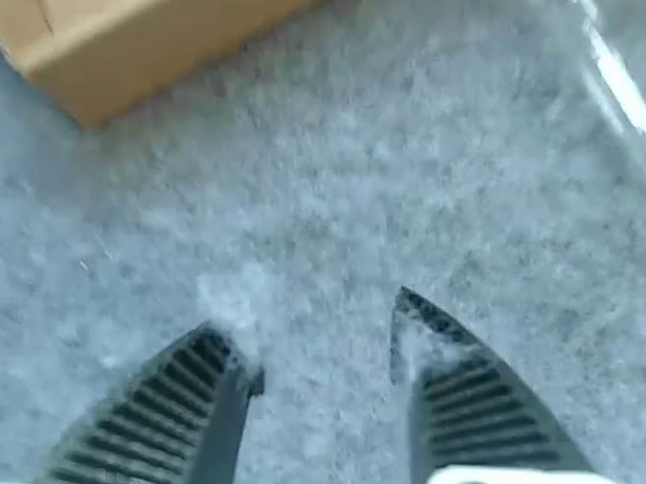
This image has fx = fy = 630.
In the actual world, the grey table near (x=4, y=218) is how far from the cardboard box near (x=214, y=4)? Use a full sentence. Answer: A straight line from the grey table near (x=4, y=218) to the cardboard box near (x=214, y=4) would be 0.100 m long.
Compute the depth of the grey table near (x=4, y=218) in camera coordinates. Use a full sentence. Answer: The camera is separated from the grey table near (x=4, y=218) by 0.208 m.
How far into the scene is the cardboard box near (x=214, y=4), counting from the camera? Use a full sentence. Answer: The cardboard box near (x=214, y=4) has a depth from the camera of 0.187 m.
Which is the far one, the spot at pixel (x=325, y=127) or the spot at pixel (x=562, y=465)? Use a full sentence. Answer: Between the spot at pixel (x=562, y=465) and the spot at pixel (x=325, y=127), the one that lies farther from the camera is the spot at pixel (x=325, y=127).
